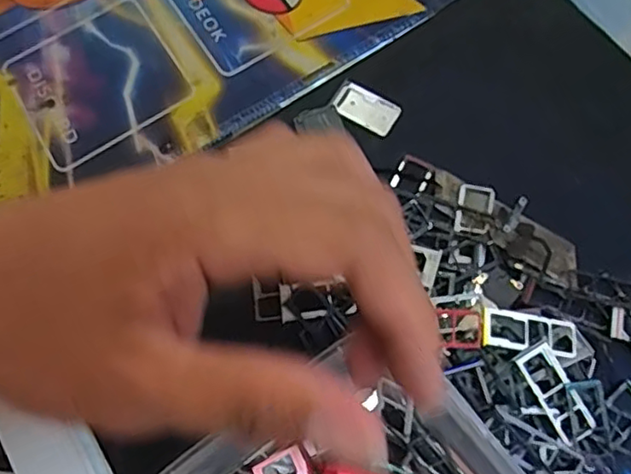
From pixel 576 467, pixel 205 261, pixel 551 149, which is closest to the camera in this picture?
pixel 205 261

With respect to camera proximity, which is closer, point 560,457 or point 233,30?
point 560,457

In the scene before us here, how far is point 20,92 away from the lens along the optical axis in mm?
302

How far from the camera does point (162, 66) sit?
0.304 metres

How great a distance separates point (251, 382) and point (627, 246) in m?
0.196

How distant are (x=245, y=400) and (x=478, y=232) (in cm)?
15.7

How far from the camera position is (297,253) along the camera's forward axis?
15.2cm

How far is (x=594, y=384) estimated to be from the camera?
9.39 inches

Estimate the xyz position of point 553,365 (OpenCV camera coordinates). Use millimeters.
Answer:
(93, 50, 240)

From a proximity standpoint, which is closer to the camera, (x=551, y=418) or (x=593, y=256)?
(x=551, y=418)

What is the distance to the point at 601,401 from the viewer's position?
0.241 m

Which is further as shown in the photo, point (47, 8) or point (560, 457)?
point (47, 8)

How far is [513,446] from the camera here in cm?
23.4

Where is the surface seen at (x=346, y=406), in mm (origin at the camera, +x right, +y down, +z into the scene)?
(7, 39, 143)

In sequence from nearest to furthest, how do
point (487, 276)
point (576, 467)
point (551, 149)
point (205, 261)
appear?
1. point (205, 261)
2. point (576, 467)
3. point (487, 276)
4. point (551, 149)

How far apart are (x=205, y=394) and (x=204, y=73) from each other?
7.73 inches

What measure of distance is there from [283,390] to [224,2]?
9.28 inches

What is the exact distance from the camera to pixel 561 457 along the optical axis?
0.770 ft

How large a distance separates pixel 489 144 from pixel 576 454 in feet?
0.463

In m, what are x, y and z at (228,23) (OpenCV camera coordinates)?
(-0.045, -0.109, 0.314)

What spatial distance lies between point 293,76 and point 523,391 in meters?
0.178

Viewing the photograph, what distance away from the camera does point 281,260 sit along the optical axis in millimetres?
152

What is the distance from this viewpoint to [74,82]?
30.1 centimetres
